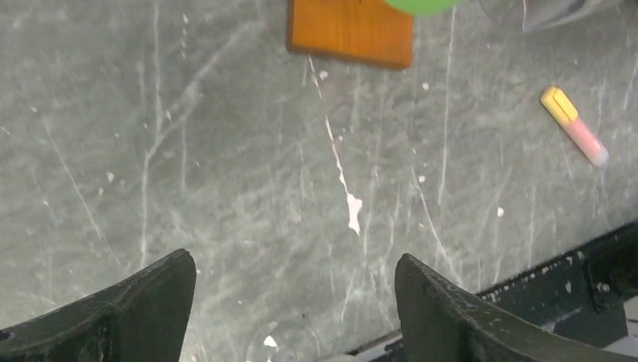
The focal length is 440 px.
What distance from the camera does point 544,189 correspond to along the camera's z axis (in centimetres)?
50.2

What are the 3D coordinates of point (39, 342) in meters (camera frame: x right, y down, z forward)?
(-0.044, 0.026, 0.067)

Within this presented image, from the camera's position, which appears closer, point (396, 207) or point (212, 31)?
point (212, 31)

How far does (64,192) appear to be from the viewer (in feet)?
1.06

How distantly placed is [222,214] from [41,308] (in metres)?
0.15

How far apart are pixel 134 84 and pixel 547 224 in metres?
0.46

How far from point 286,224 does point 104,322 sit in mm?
305

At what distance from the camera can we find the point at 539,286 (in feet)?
1.60

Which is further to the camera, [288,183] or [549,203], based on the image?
[549,203]

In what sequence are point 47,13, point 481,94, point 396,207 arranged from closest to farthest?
point 47,13 < point 396,207 < point 481,94

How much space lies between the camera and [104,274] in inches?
12.99

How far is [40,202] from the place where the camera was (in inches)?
12.51

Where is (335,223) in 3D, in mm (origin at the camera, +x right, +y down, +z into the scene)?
(15, 40, 404)

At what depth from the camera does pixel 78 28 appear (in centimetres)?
33.5

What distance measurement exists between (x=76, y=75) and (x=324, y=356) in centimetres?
31.4

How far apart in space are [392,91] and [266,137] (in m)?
0.14

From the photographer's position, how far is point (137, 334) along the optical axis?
96 mm

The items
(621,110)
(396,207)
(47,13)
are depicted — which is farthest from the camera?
(621,110)

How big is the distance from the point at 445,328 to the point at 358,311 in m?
0.33

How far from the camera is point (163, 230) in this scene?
1.141 feet

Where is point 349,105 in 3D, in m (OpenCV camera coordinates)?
(0.029, -0.071, 0.417)

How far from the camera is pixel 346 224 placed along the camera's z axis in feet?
1.34
